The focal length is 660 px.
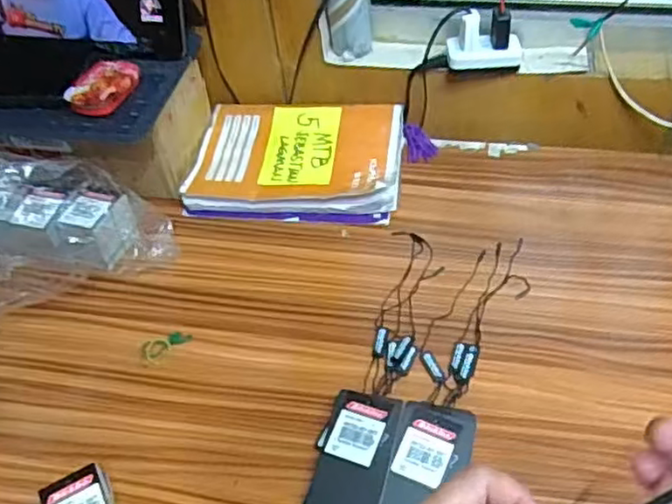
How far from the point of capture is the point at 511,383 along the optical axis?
49.1 centimetres

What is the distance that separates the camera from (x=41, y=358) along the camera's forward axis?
1.827 ft

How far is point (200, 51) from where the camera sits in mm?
681

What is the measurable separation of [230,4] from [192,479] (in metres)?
0.445

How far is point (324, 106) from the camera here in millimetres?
714

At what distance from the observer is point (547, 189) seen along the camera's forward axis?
63.3 cm

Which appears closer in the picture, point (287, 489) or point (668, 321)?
point (287, 489)

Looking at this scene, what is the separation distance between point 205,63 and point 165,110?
10.4cm

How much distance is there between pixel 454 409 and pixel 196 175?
0.353 meters

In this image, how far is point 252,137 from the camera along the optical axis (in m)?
0.693

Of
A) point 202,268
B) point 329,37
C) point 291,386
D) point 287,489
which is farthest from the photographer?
point 329,37

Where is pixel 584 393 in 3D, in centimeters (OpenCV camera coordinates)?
(18.5, 10.6, 47.7)

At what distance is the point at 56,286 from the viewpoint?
57.2 centimetres

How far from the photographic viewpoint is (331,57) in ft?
2.228

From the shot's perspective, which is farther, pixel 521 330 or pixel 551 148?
pixel 551 148

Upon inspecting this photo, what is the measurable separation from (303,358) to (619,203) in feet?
1.087

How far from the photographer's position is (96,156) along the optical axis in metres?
0.638

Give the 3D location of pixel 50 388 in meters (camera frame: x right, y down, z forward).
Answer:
(-0.227, 0.109, 0.539)

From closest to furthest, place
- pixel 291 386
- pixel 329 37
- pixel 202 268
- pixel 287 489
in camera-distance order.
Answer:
pixel 287 489 → pixel 291 386 → pixel 202 268 → pixel 329 37

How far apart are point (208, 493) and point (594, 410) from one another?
11.08 inches

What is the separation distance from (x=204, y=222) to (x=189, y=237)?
0.83 inches

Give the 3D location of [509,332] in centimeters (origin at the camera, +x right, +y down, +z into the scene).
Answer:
(14.1, 6.5, 52.1)
